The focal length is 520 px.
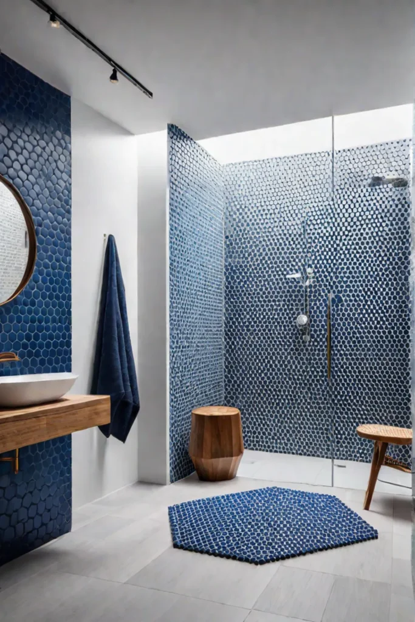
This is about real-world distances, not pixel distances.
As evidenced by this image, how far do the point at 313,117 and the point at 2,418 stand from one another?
3.13 meters

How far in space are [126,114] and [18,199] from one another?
134cm

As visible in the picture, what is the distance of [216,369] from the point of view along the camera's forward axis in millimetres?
5051

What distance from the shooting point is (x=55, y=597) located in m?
2.41

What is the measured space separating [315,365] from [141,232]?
6.50 ft

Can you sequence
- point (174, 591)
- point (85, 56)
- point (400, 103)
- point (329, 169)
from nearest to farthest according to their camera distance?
point (174, 591), point (85, 56), point (400, 103), point (329, 169)

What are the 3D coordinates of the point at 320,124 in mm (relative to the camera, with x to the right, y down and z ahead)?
(1033, -1708, 4727)

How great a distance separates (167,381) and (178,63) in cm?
234

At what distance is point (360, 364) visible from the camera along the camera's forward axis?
14.9 ft

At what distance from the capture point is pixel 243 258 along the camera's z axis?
511 cm

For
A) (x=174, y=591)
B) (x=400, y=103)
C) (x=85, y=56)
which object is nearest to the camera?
(x=174, y=591)

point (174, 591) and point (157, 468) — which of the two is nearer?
point (174, 591)

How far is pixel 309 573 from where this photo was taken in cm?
265

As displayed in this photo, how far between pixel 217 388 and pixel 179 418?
78 cm

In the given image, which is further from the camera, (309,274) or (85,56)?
(309,274)

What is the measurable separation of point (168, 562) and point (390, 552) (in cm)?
124

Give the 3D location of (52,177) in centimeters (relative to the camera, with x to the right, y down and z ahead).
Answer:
(-99, -85, 329)

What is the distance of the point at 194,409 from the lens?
4.60 meters

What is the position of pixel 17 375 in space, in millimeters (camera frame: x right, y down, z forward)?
(-1096, 373, 2980)

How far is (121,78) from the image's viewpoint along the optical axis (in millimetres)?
3332

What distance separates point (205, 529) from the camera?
3.20 metres

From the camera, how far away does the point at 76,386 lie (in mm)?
3582
